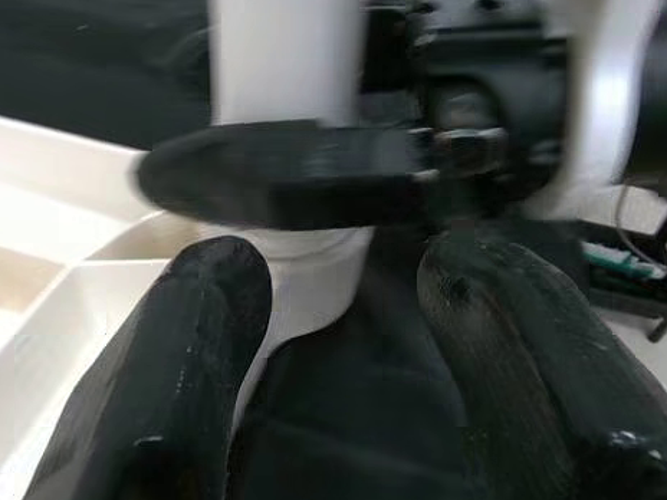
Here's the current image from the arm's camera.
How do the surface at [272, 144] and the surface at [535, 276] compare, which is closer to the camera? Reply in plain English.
Pretty sure it's the surface at [535, 276].

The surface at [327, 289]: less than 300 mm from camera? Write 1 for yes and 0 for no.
1

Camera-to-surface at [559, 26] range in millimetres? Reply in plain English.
The camera is 130 mm from the surface at [559, 26].

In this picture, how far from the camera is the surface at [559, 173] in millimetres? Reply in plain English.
About 137 mm from the camera.

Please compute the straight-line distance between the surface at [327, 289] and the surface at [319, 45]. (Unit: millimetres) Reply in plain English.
Around 97 mm, point to point.

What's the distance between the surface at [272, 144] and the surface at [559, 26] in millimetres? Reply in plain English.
Roughly 68 mm.

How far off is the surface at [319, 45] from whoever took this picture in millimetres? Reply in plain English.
It's about 142 mm away.

